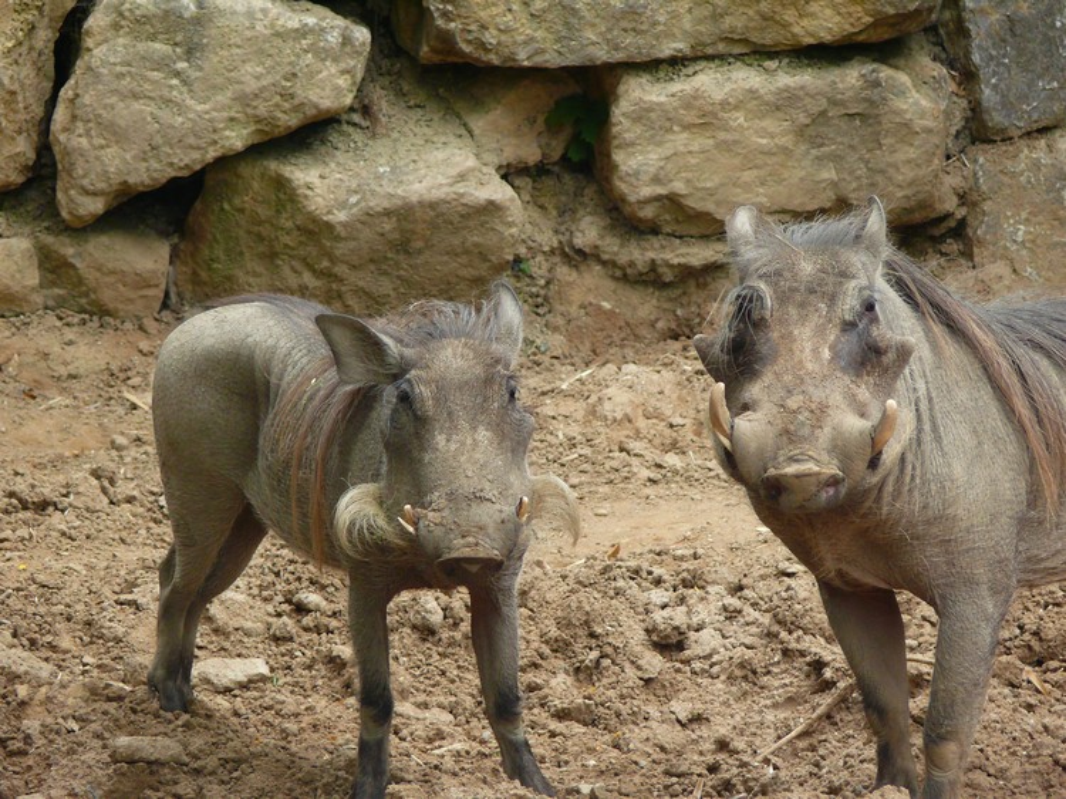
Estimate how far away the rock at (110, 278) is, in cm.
1473.8
